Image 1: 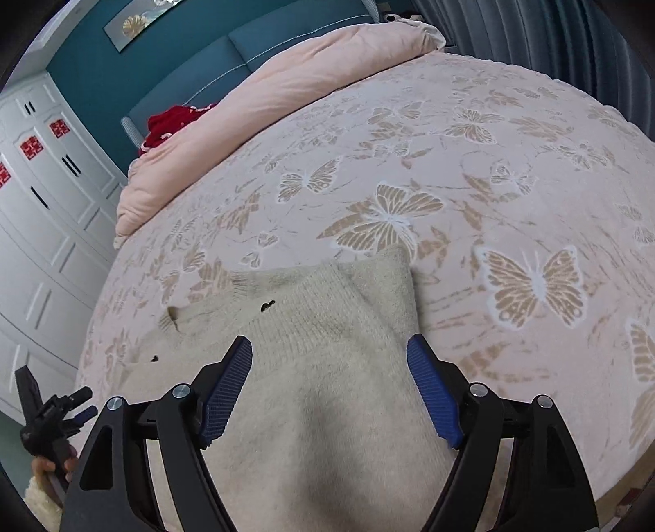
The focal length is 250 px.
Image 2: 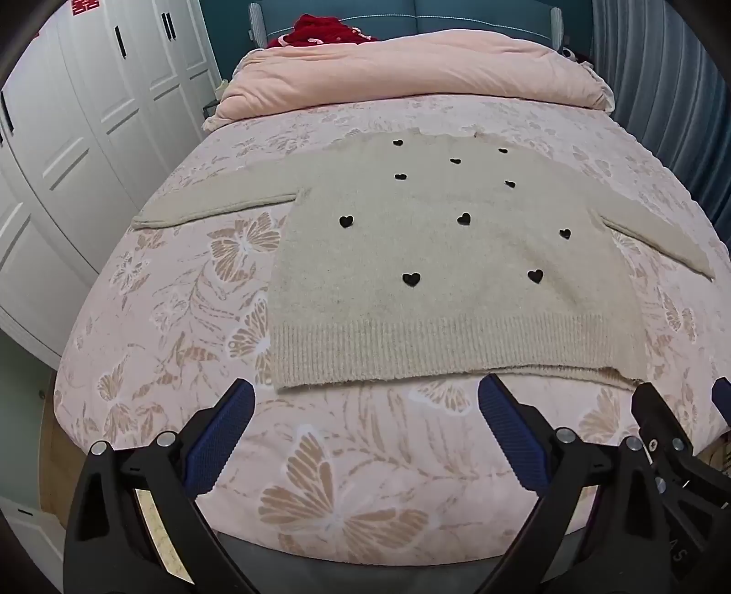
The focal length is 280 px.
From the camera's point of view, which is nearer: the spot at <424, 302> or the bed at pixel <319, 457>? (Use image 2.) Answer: the bed at pixel <319, 457>
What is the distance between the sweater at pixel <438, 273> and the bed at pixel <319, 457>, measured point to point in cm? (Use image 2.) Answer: about 22.6 cm
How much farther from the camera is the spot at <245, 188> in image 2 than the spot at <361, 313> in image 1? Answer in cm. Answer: 29.9 cm
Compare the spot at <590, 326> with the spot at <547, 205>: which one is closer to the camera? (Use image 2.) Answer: the spot at <590, 326>
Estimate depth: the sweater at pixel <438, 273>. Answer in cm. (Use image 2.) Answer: about 30.9 cm
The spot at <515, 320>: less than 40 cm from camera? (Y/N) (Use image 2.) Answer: Y
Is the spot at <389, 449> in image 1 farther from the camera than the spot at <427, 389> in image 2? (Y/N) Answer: N
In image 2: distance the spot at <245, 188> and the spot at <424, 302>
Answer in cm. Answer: about 41.6 cm
